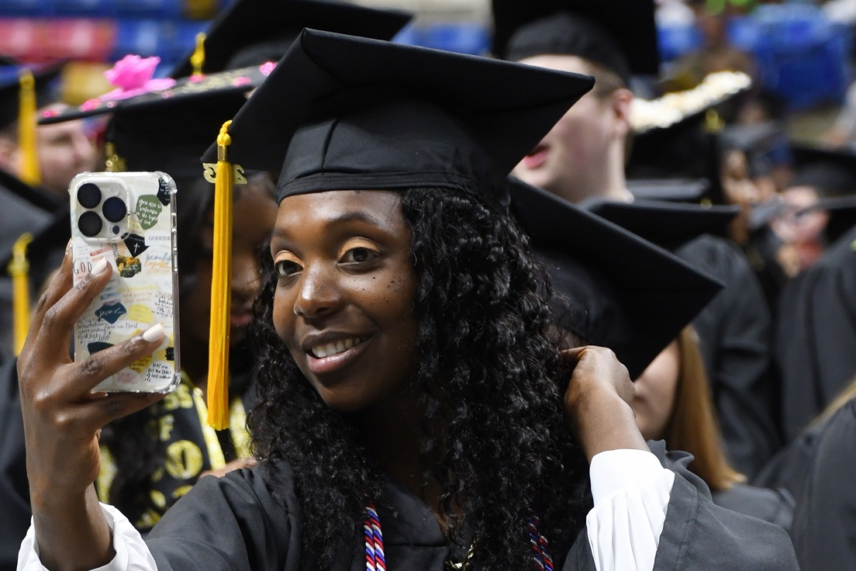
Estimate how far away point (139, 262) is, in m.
4.454
